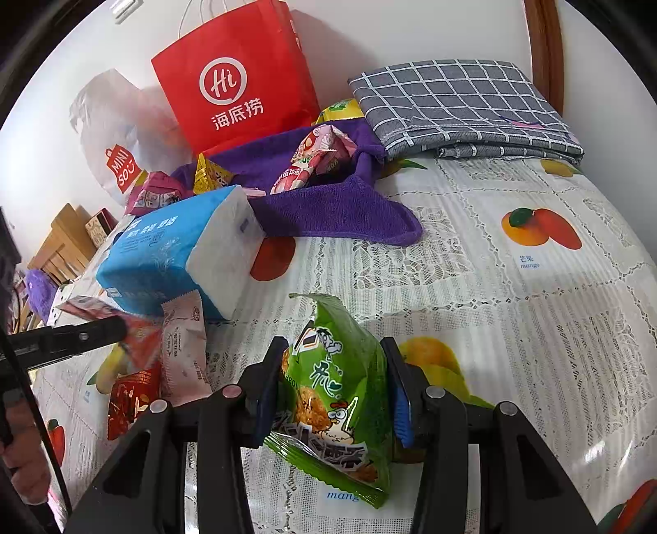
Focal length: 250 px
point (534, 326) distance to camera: 10.8 cm
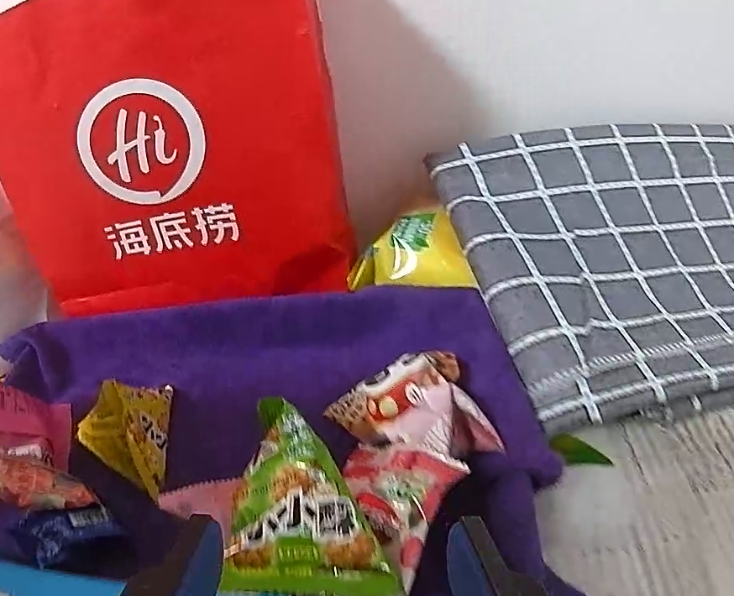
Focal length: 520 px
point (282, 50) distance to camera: 26.2 cm
